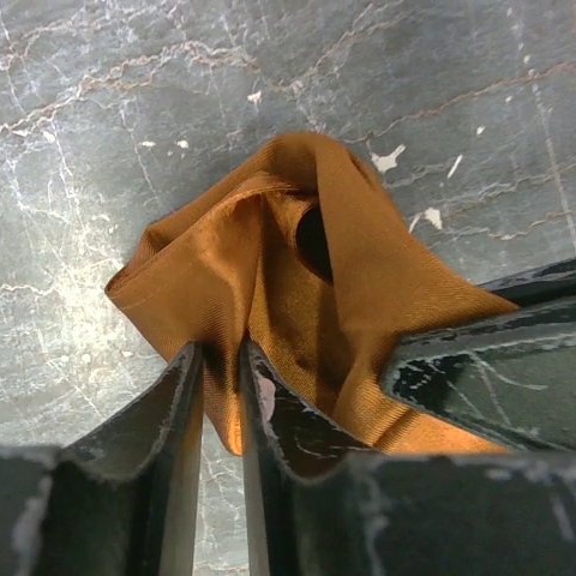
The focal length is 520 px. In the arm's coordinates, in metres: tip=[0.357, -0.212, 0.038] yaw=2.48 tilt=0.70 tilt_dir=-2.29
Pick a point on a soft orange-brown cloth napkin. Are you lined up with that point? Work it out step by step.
Soft orange-brown cloth napkin: at (234, 270)
Going straight down, the gripper lands at: (219, 354)
Offset right in the image: about 0.003 m
Offset up in the image: about 0.027 m
Image right, in the arm's axes = (cos(yaw), sin(yaw)) = (cos(2.48), sin(2.48)) = (-0.789, 0.614)
Image up, in the arm's axes = (-sin(yaw), cos(yaw)) = (-0.614, -0.789)
Move = offset right * image right + offset up * image up = 0.003 * (-0.789, 0.614) + 0.027 * (-0.614, -0.789) = (-0.019, -0.019) m
New position = tip + move = (0.357, -0.212) + (-0.019, -0.019) = (0.338, -0.231) m
Length of the move = sqrt((-0.019)^2 + (-0.019)^2) = 0.027 m
Lined up (within 0.02 m)? 0.027 >= 0.02, so no
